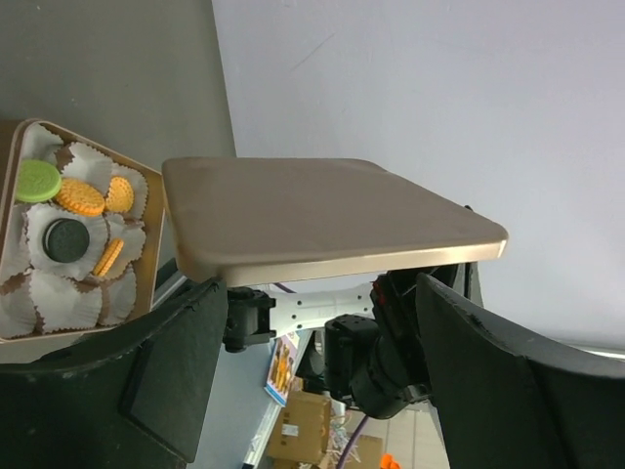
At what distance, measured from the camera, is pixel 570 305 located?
2.509 ft

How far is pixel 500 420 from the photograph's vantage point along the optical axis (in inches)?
3.18

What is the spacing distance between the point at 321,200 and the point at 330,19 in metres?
0.544

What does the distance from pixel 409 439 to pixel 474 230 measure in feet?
12.632

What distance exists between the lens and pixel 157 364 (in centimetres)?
8.9

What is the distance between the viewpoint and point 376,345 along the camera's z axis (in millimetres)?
329

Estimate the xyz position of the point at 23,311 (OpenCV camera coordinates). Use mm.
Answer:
(-264, 68, 340)

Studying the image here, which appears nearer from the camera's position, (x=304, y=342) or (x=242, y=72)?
(x=242, y=72)

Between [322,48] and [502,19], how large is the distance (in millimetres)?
291

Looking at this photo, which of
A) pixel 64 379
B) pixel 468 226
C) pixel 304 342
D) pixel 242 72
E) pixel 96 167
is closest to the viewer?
pixel 64 379

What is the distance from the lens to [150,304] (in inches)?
18.21

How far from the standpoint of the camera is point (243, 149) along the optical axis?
0.788 meters

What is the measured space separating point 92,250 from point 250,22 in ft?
1.622

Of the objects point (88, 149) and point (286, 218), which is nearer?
point (286, 218)

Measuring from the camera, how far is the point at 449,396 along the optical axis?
109 millimetres

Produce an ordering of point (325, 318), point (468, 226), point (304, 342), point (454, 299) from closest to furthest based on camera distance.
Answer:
point (454, 299) < point (468, 226) < point (325, 318) < point (304, 342)

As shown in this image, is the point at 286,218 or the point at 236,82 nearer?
the point at 286,218

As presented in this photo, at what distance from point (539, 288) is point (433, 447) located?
3306 millimetres

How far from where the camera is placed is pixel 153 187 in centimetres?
47.6

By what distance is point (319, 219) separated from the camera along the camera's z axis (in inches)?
8.09

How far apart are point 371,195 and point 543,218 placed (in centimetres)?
59.1

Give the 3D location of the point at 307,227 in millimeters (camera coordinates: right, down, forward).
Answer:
(-5, -4, 194)

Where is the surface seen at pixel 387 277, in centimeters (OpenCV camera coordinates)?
(5.5, 3.3, 30.2)
